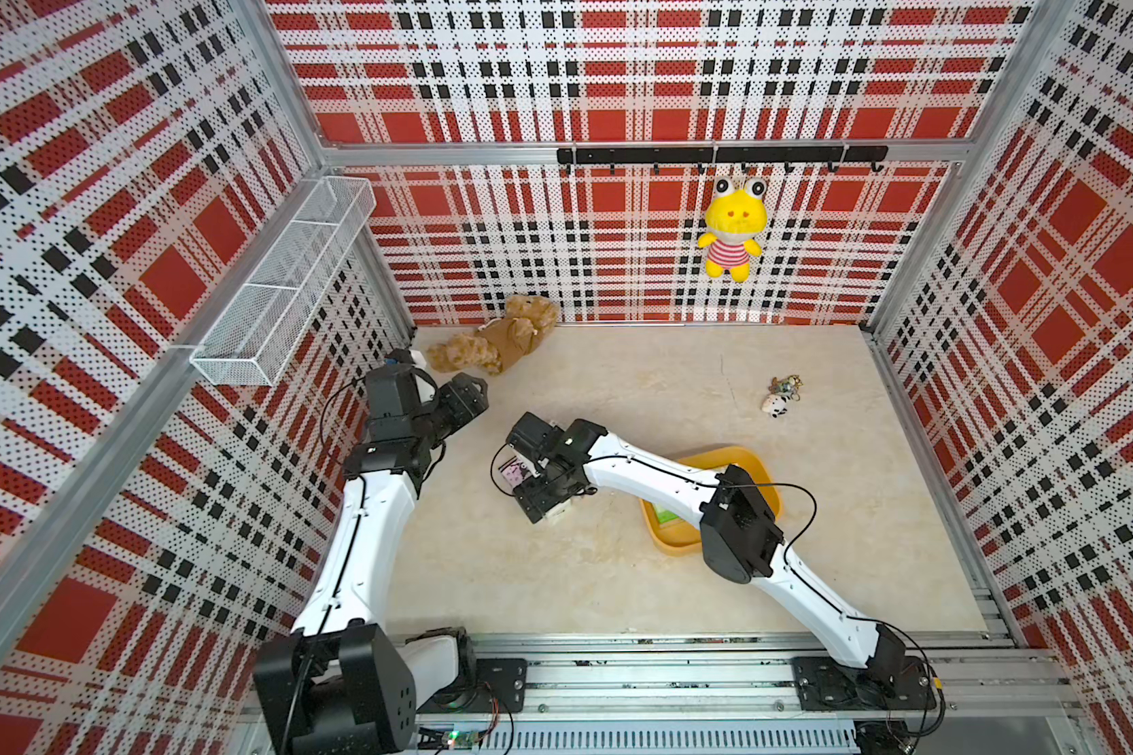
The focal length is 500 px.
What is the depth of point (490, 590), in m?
0.852
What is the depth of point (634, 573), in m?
0.866
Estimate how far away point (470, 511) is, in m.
0.940
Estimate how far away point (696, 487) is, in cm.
60.7
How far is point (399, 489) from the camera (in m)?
0.535
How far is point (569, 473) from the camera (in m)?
0.685
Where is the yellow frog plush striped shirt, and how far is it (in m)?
(735, 214), 0.928 m
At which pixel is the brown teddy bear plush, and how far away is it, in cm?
(493, 346), 107.4 cm
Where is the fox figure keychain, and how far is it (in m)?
(792, 385), 1.102 m
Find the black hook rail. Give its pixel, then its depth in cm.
(610, 155), 89.6 cm
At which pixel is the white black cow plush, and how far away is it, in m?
(776, 406), 1.064 m
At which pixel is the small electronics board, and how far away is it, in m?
(453, 738), 0.703 m
